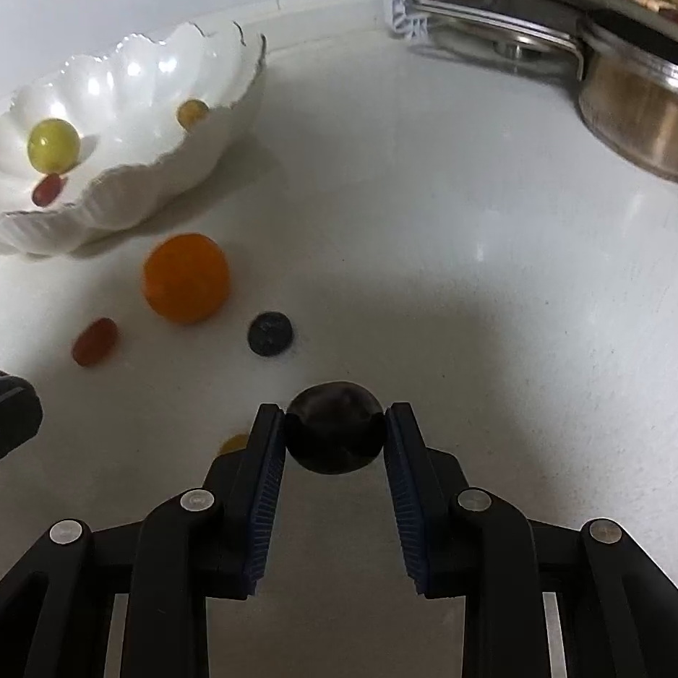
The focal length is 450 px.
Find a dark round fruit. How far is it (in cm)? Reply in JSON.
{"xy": [335, 428], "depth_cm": 11.0}
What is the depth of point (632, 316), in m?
0.20
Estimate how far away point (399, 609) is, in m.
0.13
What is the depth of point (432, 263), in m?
0.23
